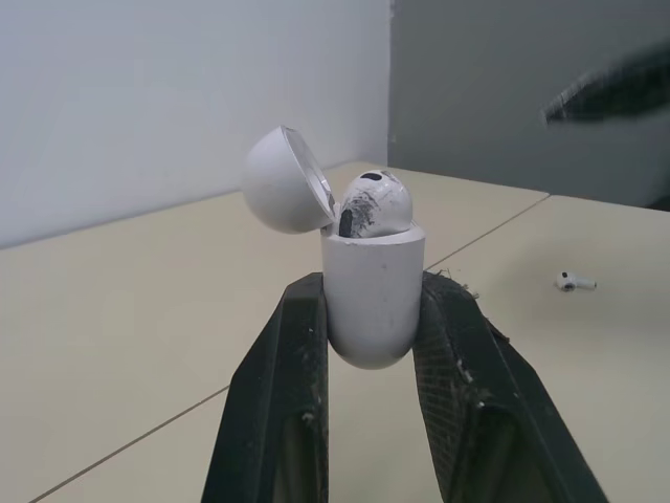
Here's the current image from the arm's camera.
If the photo is revealed on screen with a downward wipe, which of the small white earbud at (568, 282) or the lid shows up first?

the lid

With only the camera's flash lighting them and equally reflective surfaces, which should I tell someone will look brighter, the lid or the small white earbud at (568, 282)?

the lid

Rotate this picture by 180°. Which side is the lid on relative to the small white earbud at (568, 282), left or right?

right

If the picture were mirrored top-to-bottom, would the small white earbud at (568, 282) then sit nearer the top edge than the lid?

yes

If the lid were stacked directly on top of the small white earbud at (568, 282), which way would the lid have to shift sideways in the image: right or left?

right

